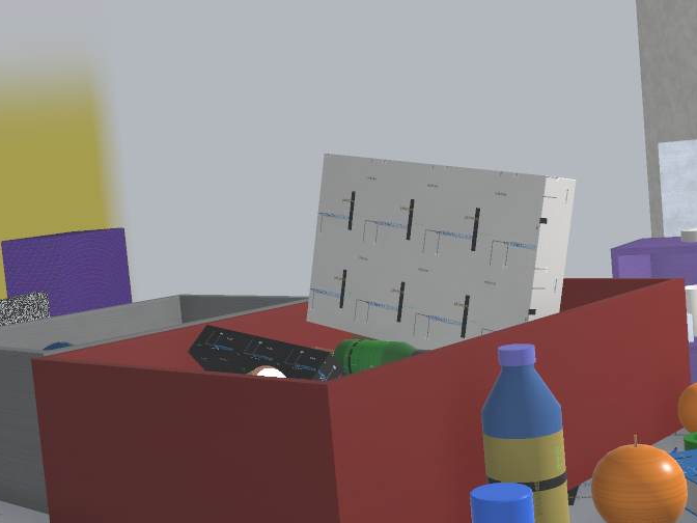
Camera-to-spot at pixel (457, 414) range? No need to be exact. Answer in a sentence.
The distance between the lens and the spot at pixel (457, 414) is 882 millimeters.

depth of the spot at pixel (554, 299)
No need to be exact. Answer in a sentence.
The distance between the lens and the spot at pixel (554, 299) is 1035 millimeters.

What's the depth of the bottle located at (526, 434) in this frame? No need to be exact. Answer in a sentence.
Relative to the camera, the bottle located at (526, 434) sits at a depth of 830 millimeters.

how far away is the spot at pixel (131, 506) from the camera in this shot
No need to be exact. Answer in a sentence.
Along the camera's viewing axis, the spot at pixel (131, 506) is 953 millimeters out.

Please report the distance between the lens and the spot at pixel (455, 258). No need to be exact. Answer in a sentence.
Along the camera's viewing axis, the spot at pixel (455, 258) is 1072 millimeters out.

